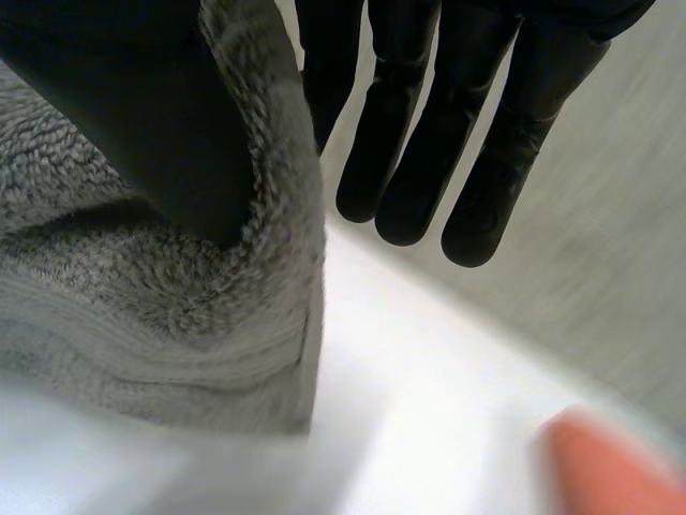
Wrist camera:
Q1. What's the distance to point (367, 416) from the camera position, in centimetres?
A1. approx. 32.0 cm

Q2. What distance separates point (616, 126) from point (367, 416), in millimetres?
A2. approx. 502 mm

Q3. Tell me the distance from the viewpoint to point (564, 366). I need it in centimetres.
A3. approx. 62.1 cm

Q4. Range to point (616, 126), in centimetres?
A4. approx. 54.6 cm

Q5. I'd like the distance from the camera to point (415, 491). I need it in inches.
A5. approx. 10.9 in

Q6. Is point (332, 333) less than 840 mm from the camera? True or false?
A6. true

